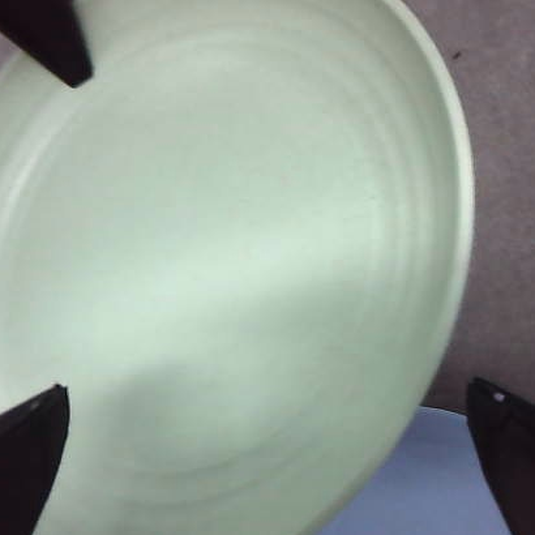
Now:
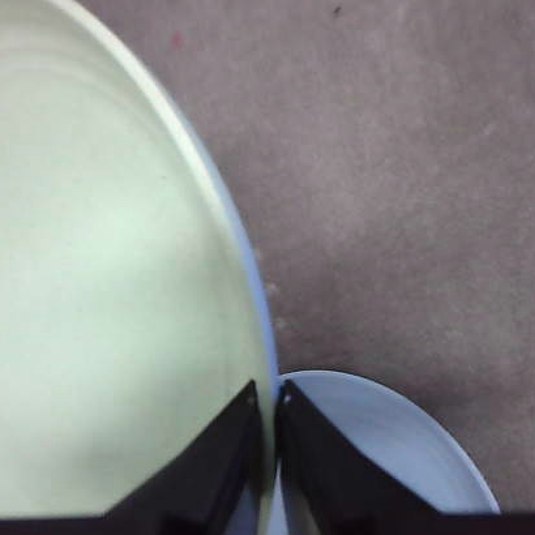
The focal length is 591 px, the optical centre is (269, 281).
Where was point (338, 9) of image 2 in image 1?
[458, 54]
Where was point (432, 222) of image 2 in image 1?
out of view
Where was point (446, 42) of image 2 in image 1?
out of view
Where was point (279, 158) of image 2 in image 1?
hidden
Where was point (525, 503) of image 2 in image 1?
out of view
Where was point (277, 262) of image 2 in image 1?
hidden
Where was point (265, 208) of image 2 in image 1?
hidden
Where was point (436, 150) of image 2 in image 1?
out of view
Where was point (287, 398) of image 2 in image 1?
on the gripper
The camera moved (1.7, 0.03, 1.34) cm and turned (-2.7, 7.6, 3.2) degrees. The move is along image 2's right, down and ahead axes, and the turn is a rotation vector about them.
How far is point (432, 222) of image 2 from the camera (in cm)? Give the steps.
Match in image 1: out of view, so can't triangulate
Depth by eye ≈ 32.3 cm
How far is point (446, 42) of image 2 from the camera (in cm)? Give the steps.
Match in image 1: out of view, so can't triangulate
Depth by eye ≈ 32.3 cm
